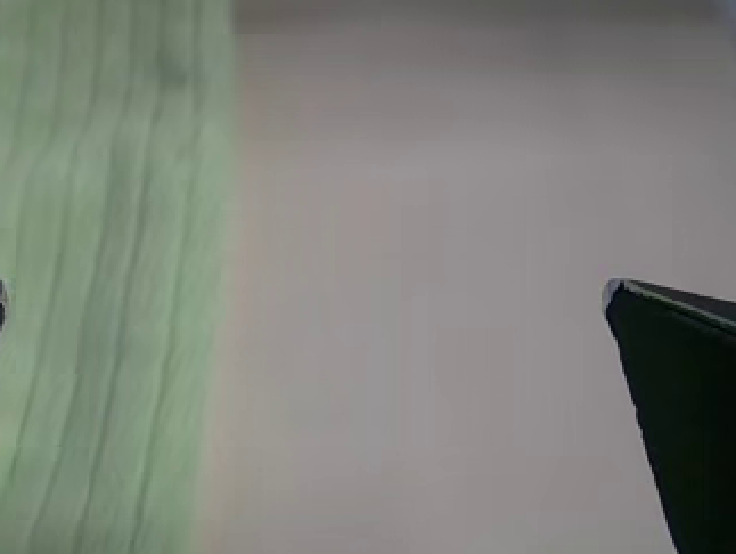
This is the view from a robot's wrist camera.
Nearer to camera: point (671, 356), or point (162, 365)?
point (671, 356)

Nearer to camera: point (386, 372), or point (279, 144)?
point (386, 372)

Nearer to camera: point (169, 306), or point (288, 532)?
point (288, 532)

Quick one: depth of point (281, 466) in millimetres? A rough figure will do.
around 205 mm

